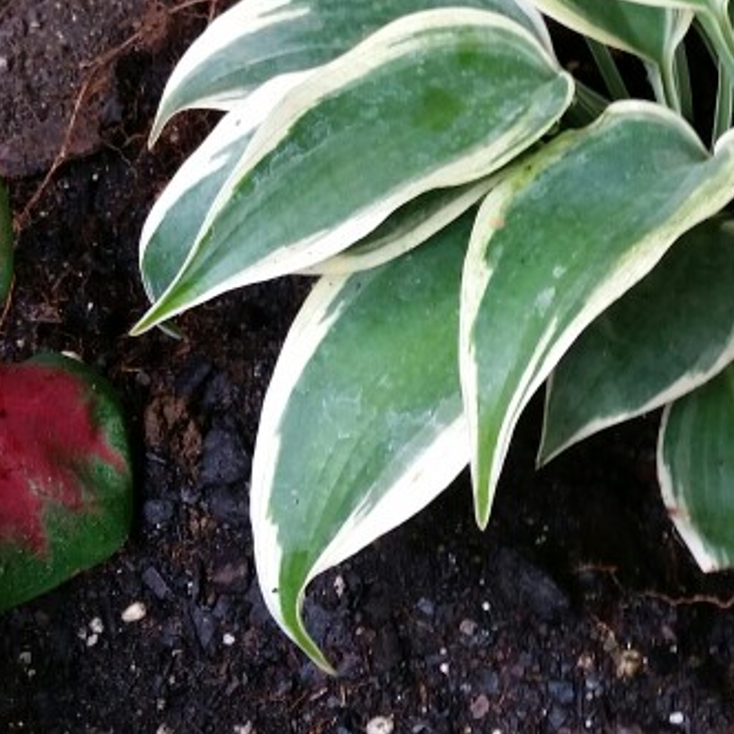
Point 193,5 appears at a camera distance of 727 mm.
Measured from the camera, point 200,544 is 673 mm away.
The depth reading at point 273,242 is 568 mm.
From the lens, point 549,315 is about 554 mm away.
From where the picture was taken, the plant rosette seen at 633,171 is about 595 mm away.
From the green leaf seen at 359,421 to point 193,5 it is 188 mm.
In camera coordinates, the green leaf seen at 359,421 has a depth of 594 mm.
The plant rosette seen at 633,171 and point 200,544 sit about 190 mm from each other.
